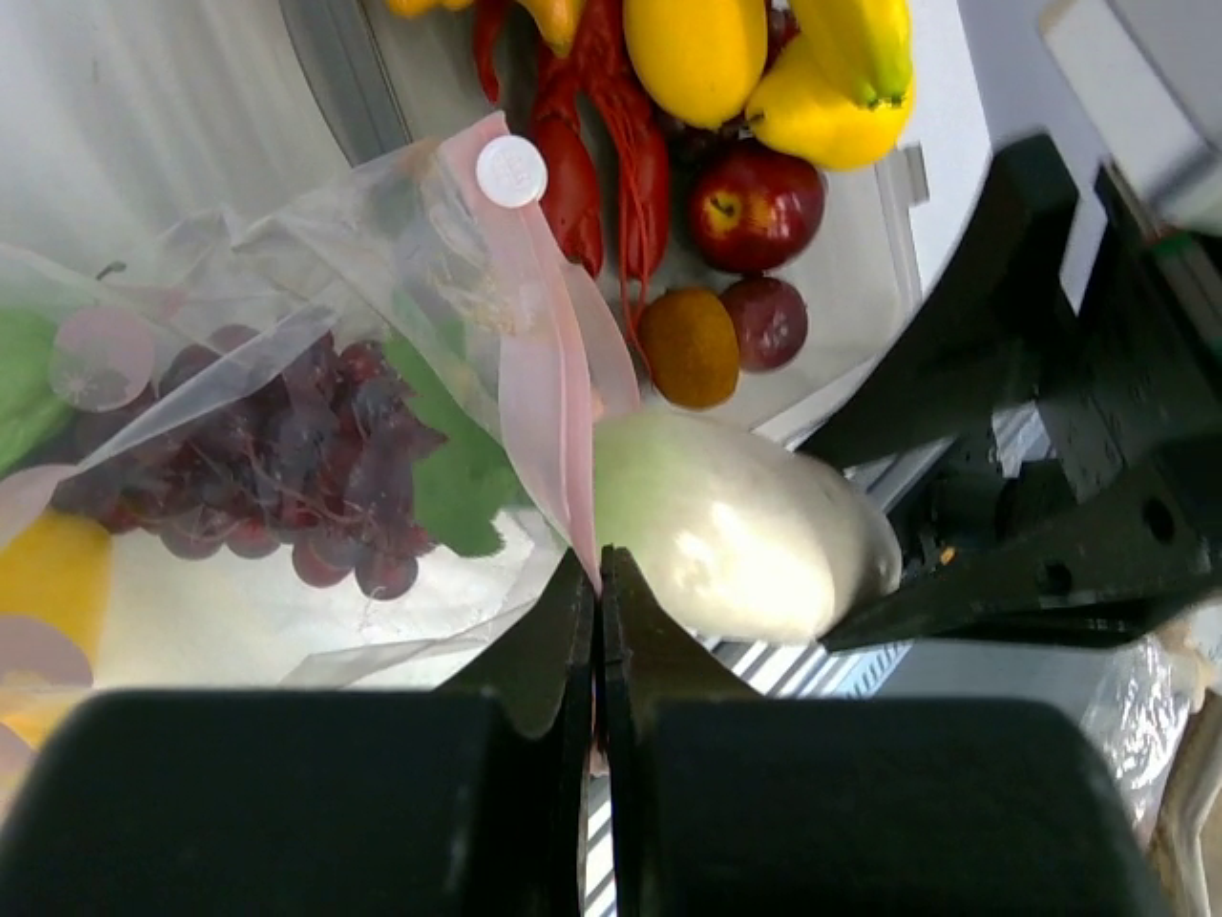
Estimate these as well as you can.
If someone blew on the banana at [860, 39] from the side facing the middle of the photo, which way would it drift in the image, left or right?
right
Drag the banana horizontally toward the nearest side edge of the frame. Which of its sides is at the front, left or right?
right
